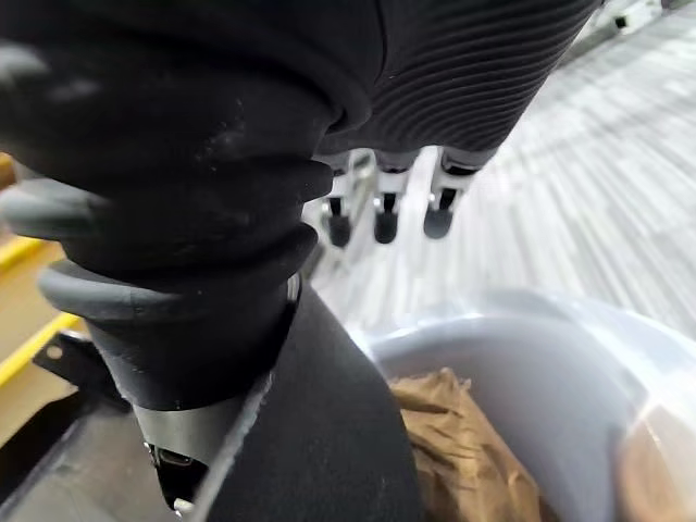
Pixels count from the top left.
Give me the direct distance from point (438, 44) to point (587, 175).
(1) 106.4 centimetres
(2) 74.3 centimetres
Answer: (1) 106.4 centimetres
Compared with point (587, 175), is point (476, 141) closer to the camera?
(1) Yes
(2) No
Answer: (1) Yes
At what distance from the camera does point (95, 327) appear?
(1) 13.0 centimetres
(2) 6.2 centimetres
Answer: (2) 6.2 centimetres
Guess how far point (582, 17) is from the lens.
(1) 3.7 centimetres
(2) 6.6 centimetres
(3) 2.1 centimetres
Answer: (2) 6.6 centimetres
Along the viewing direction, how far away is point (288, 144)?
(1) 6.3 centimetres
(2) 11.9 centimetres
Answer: (1) 6.3 centimetres
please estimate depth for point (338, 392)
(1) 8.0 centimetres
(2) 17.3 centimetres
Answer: (1) 8.0 centimetres
